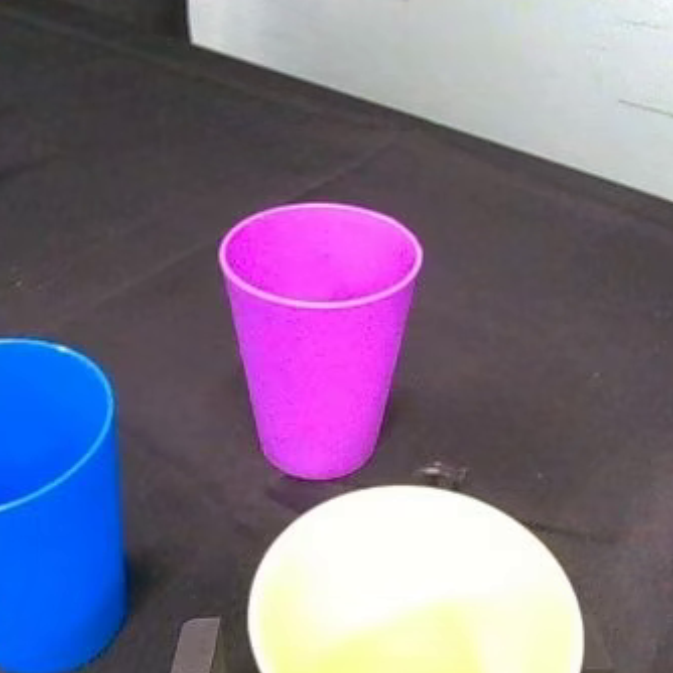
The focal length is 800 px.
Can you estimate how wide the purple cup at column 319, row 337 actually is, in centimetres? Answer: 6
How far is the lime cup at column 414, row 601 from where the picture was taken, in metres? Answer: 0.19
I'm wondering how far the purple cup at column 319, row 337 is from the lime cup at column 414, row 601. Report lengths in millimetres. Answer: 85
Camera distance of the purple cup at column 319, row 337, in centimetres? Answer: 23
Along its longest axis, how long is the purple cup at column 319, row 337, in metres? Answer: 0.09
